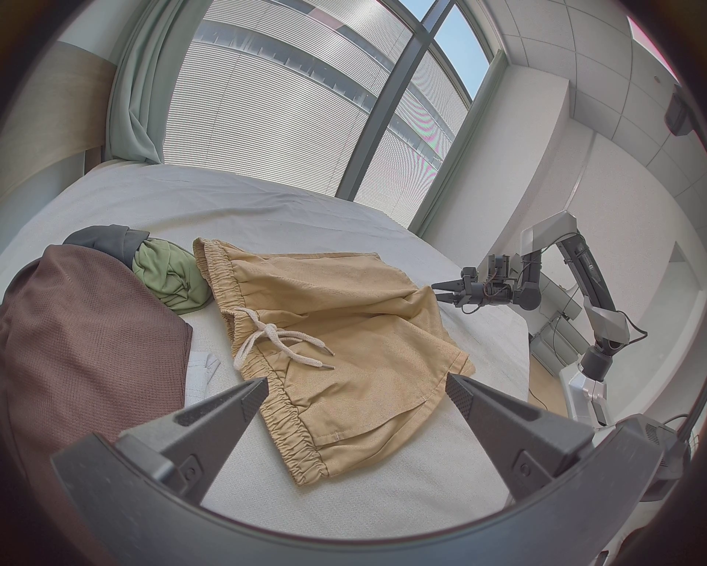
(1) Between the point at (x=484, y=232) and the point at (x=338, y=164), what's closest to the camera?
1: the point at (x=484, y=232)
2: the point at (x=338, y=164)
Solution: 2
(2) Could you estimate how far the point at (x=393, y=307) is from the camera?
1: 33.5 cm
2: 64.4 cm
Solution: 1
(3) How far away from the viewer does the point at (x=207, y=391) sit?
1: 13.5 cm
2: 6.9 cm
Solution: 1
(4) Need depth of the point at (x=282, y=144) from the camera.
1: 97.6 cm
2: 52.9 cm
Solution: 1
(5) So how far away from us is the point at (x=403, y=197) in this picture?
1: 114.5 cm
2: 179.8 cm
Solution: 2
